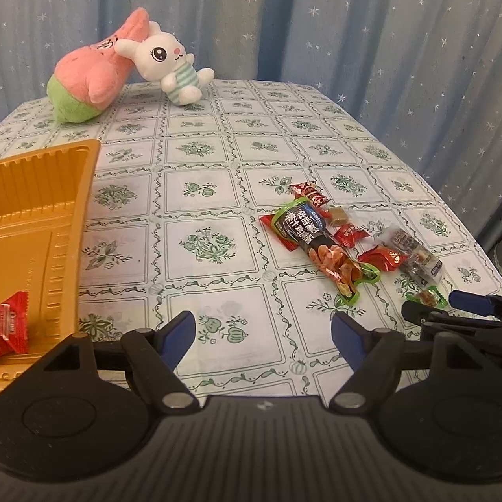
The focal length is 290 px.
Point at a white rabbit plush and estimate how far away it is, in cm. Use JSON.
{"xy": [159, 59], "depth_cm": 40.6}
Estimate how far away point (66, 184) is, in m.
0.275
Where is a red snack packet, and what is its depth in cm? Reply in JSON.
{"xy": [382, 257], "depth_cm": 27.6}
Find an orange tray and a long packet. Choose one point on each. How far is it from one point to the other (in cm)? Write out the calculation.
Orange tray: pixel (21, 208), depth ≈ 26.2 cm
Long packet: pixel (297, 222), depth ≈ 28.0 cm
Gap across the image ≈ 32.3 cm
Depth gap = 28.0 - 26.2 = 1.8 cm
Total distance = √(gap across the image² + depth gap²) = √(32.3² + 1.8²) = 32.4 cm
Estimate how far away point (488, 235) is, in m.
1.022
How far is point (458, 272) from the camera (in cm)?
30.3
